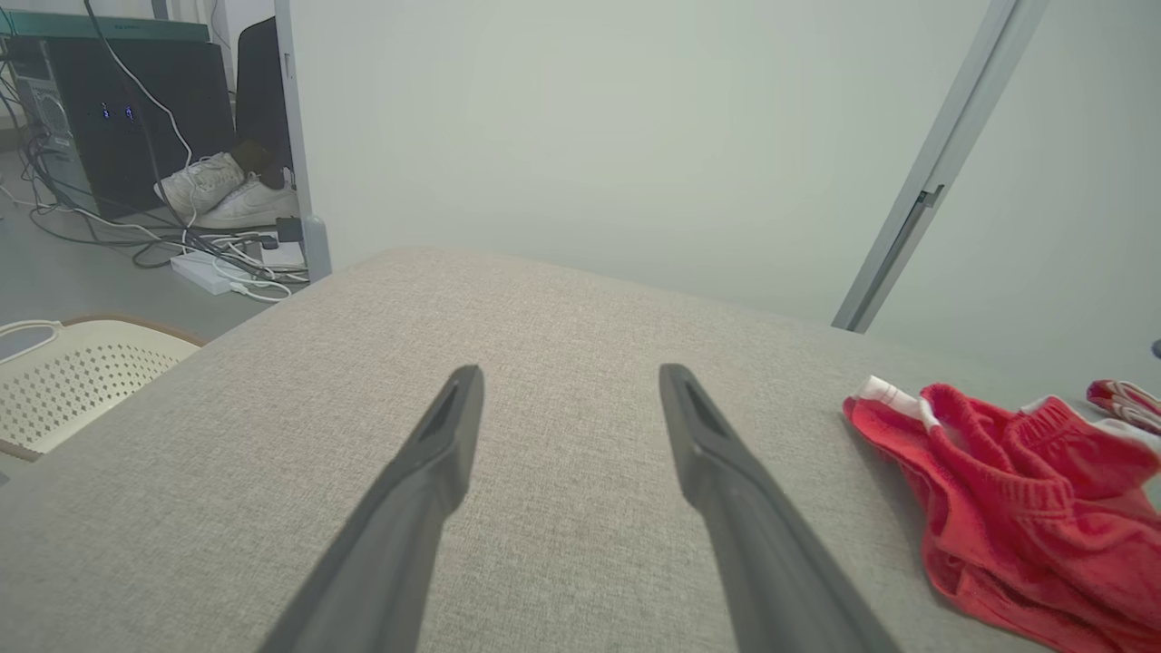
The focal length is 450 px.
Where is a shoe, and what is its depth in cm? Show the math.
Location: (200, 184)
Edge pixels: (170, 203), (238, 167)
Span in pixels = √((238 − 170)² + (203 − 167)²) = 77 px
Physical span ≈ 21.9 cm
Depth = focal length × physical span ÷ span in pixels = 450 × 21.9 ÷ 77 = 128.0 cm
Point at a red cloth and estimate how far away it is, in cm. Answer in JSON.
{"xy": [1041, 536], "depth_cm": 18.0}
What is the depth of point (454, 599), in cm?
17.7
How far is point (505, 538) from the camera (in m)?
0.201
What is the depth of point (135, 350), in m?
0.682
